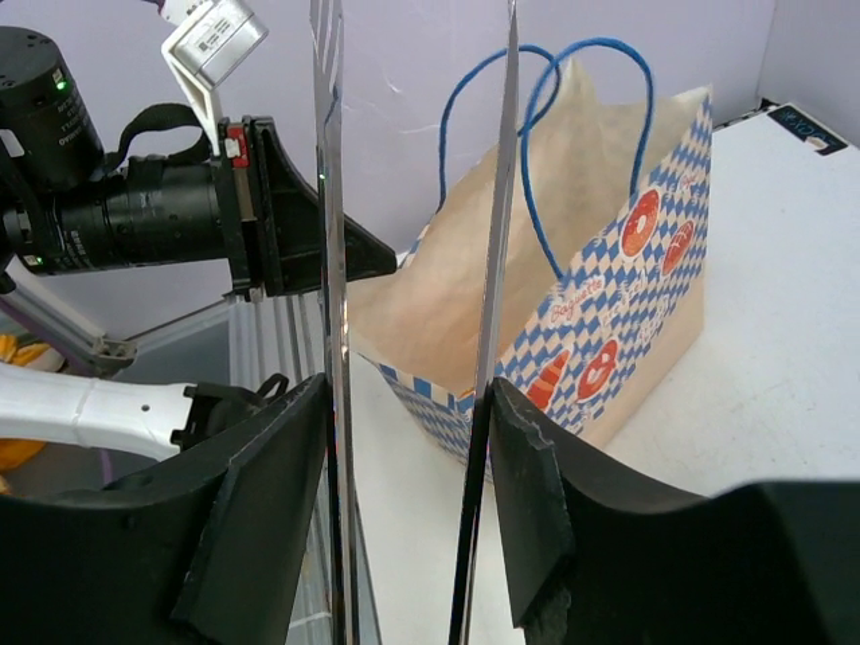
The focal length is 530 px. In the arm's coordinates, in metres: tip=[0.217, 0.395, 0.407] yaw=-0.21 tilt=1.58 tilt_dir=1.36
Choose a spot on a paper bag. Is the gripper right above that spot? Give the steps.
Paper bag: at (589, 339)
Going straight down, the gripper lands at: (538, 634)
Gap right in the picture ≈ 0.070 m
Gap up in the picture ≈ 0.133 m
Picture right, in the arm's axes = (cos(yaw), sin(yaw)) = (cos(-0.21), sin(-0.21)) = (0.978, -0.208)
Picture up, in the arm's axes = (-sin(yaw), cos(yaw)) = (0.208, 0.978)
Move = gap right · picture right + gap up · picture up = 0.070 · (0.978, -0.208) + 0.133 · (0.208, 0.978) = (0.096, 0.116) m
New position = tip + move = (0.217, 0.395) + (0.096, 0.116) = (0.313, 0.511) m
Distance to move = √(0.096² + 0.116²) = 0.151 m
Lined up (within 0.02 m)? 0.151 ≥ 0.02, so no
